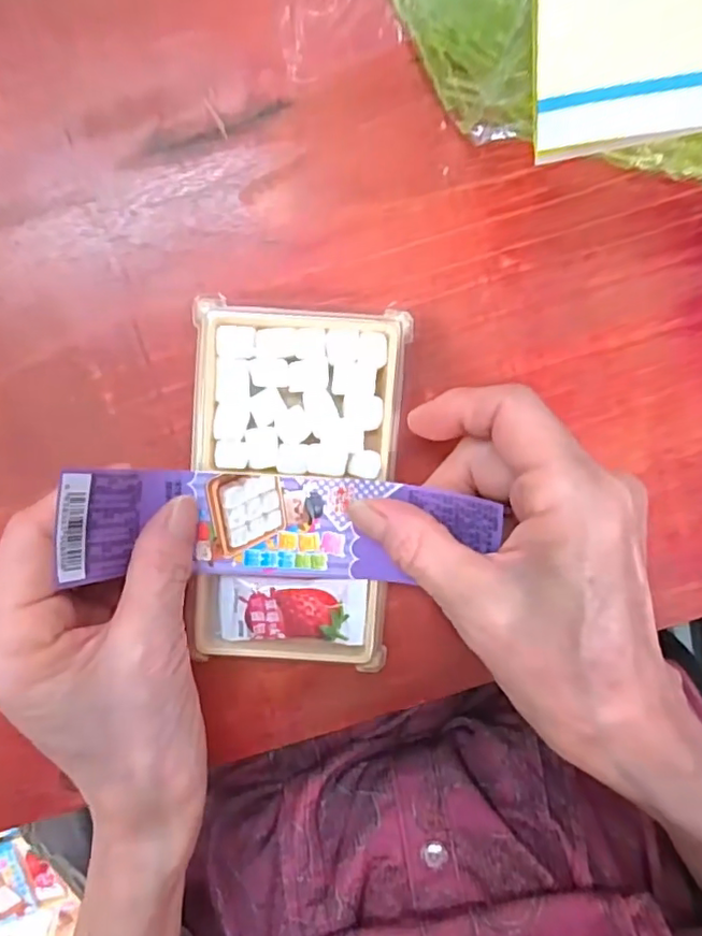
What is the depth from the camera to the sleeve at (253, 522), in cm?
21.5
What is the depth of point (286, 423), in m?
0.23
